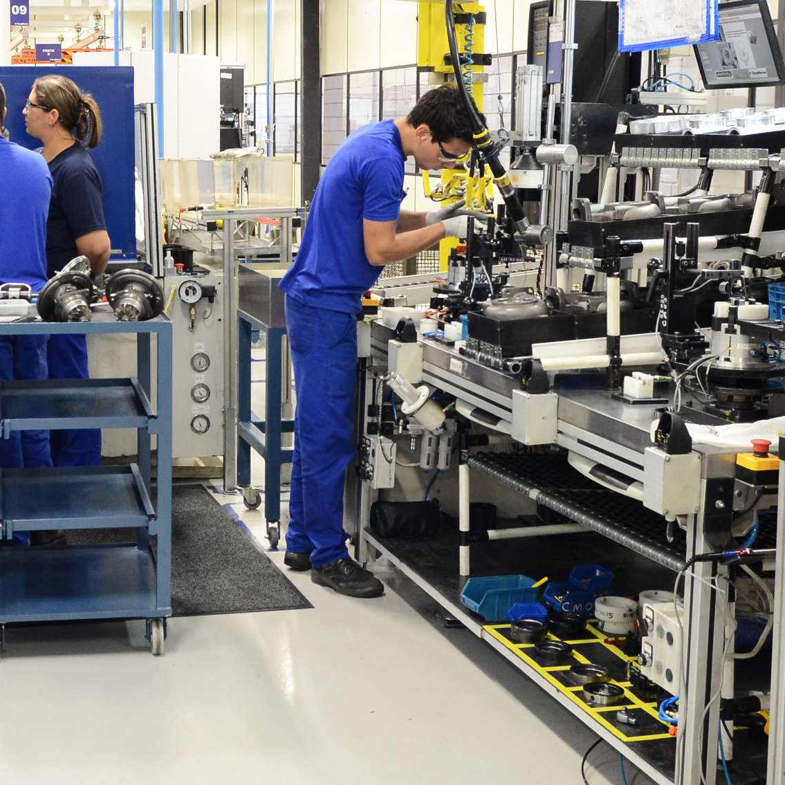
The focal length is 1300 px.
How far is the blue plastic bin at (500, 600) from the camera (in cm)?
370.1
